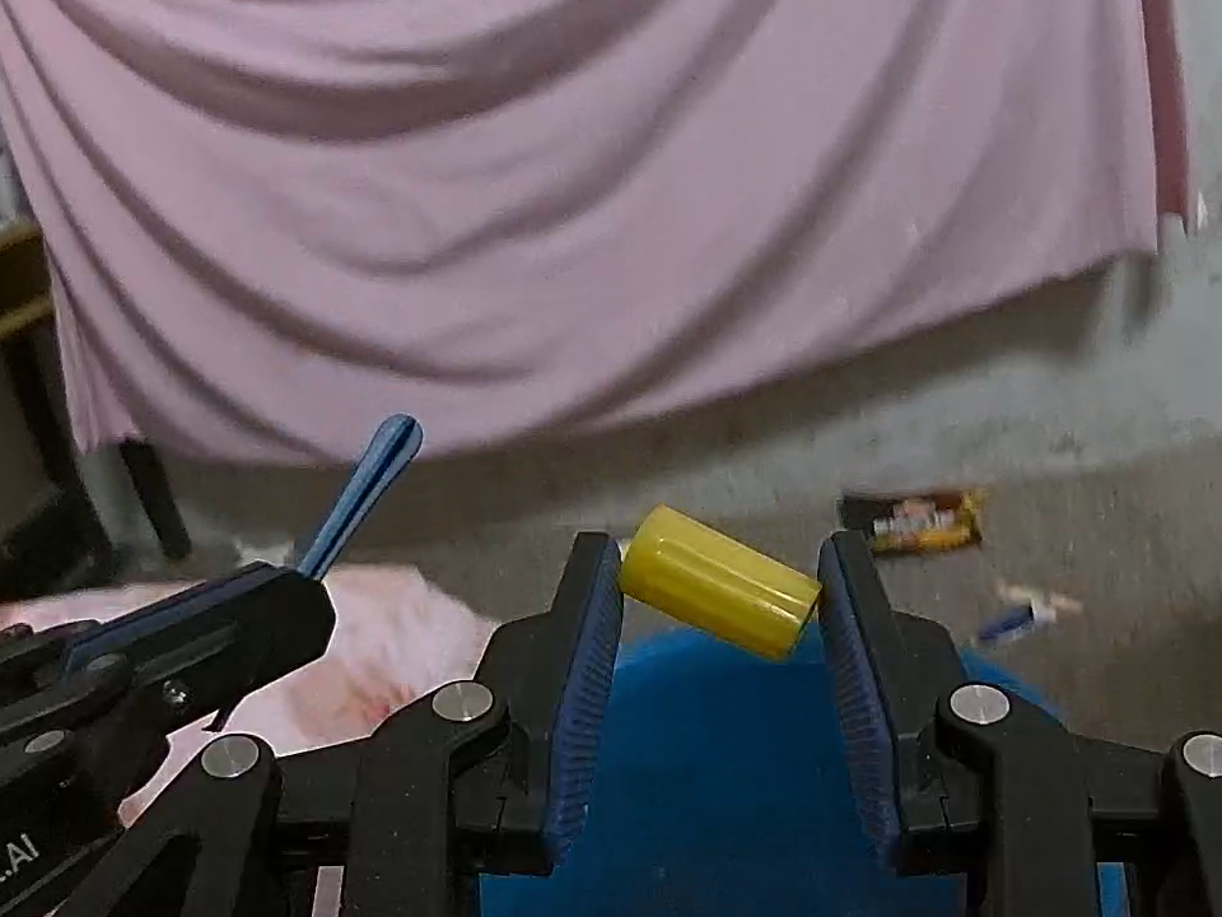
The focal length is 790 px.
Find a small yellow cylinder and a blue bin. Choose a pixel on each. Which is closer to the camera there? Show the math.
Small yellow cylinder: at (684, 568), depth ≈ 11.7 cm
Blue bin: at (718, 838), depth ≈ 37.7 cm
Depths: 11.7 < 37.7
Closer to the camera: small yellow cylinder
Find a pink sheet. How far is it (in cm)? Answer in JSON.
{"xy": [732, 28], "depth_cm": 93.5}
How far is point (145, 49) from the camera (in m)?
0.91
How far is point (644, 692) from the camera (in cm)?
34.2
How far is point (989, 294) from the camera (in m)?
1.01
